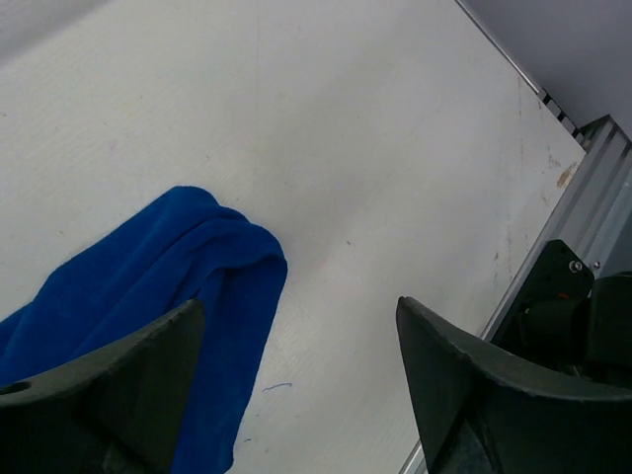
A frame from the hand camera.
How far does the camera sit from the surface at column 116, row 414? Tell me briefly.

Roughly 3.2 inches.

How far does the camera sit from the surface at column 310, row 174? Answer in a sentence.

It's about 13.5 inches away.

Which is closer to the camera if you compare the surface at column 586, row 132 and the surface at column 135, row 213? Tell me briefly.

Should be the surface at column 135, row 213.

